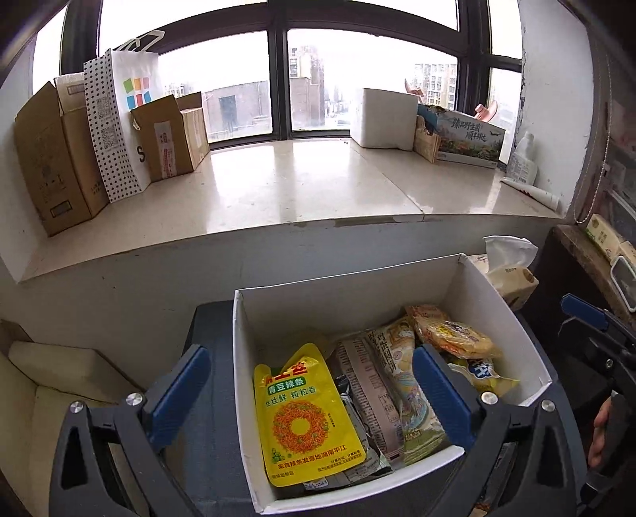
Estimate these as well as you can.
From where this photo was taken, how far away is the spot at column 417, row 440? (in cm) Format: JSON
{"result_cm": 18.6}
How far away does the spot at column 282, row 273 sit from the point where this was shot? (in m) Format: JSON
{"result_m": 0.364}
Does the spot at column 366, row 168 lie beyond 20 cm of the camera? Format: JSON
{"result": true}
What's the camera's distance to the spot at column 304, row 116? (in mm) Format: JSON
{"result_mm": 695}
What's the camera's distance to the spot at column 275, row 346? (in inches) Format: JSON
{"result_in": 12.2}
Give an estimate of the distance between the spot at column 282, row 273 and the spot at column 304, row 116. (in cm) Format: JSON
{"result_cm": 62.4}
